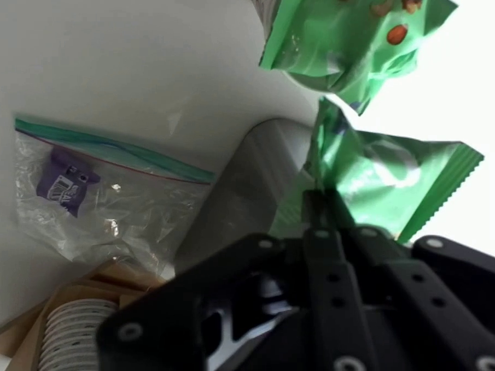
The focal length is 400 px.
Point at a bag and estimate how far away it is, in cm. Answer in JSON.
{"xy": [109, 196], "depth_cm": 39.4}
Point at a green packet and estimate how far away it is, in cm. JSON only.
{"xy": [396, 175], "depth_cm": 16.0}
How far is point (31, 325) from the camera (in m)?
0.483
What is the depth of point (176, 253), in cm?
47.0
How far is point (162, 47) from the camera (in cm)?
33.3
